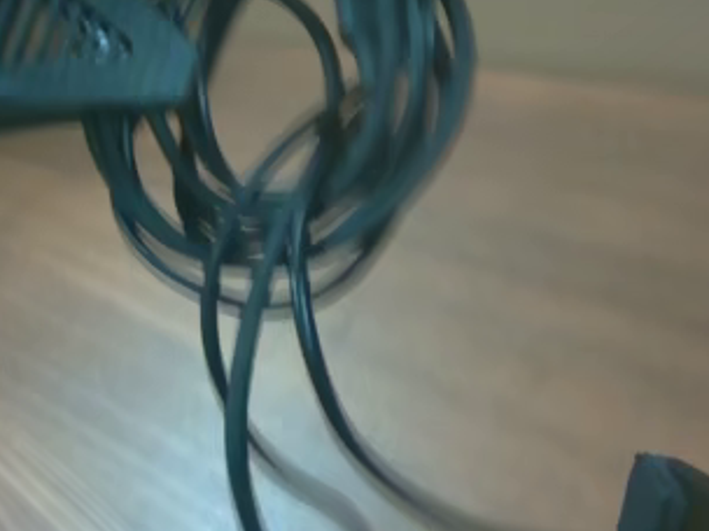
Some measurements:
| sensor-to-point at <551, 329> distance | 0.485 meters |
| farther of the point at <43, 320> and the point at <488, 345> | The point at <43, 320> |
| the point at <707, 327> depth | 0.463 meters |
